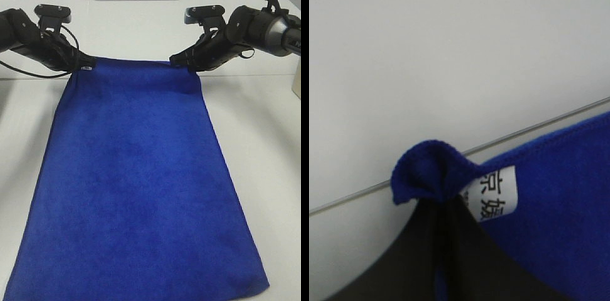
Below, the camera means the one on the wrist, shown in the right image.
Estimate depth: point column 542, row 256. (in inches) approximately 7.0 inches
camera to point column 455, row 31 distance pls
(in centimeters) approximately 25.9 centimeters
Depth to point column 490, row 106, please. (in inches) approximately 9.1 inches
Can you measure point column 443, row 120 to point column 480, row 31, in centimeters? approximately 9.3 centimeters
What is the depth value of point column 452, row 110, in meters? approximately 0.226 meters
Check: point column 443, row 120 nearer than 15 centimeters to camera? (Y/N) N
